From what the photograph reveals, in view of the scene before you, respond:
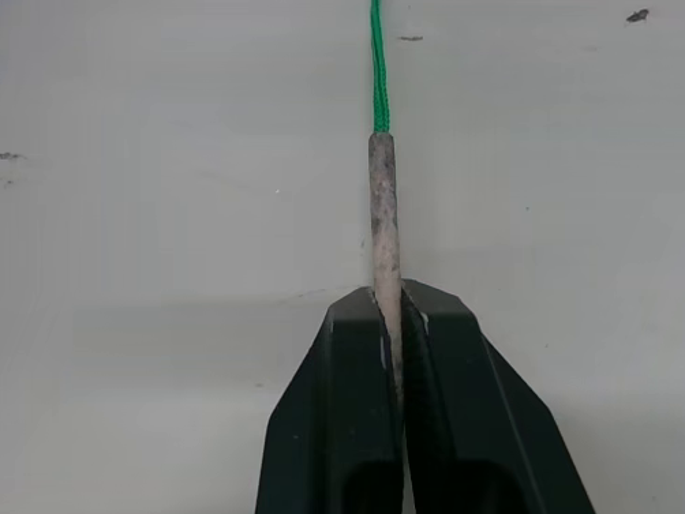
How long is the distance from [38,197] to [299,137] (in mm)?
58

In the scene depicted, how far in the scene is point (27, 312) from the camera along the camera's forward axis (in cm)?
10.4

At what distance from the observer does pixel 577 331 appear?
105 millimetres

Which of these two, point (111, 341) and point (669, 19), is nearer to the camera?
point (111, 341)

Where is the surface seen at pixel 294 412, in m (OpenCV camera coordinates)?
(-0.006, 0.020, 0.067)

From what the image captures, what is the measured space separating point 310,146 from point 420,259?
3.6 centimetres

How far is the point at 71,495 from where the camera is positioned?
0.298 ft

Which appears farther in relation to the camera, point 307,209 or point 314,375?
point 307,209

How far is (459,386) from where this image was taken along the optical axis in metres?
0.066

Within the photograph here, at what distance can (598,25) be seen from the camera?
0.463ft

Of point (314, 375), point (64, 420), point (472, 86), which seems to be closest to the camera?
point (314, 375)

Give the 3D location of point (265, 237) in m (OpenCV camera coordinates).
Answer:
(-0.016, -0.004, 0.110)

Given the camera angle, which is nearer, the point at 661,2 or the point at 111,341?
the point at 111,341

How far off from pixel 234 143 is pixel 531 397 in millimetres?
83

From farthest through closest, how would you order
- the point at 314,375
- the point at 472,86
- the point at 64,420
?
the point at 472,86, the point at 64,420, the point at 314,375

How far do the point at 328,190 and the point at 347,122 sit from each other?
1.8cm

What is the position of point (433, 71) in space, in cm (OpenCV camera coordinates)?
(2.2, -4.4, 12.8)

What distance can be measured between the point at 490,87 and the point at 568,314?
0.186 ft

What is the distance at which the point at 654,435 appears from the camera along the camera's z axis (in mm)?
97

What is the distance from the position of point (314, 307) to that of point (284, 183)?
0.095 feet

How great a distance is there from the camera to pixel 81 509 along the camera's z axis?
90mm

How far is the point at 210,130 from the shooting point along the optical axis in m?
0.121

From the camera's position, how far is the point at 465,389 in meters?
0.066
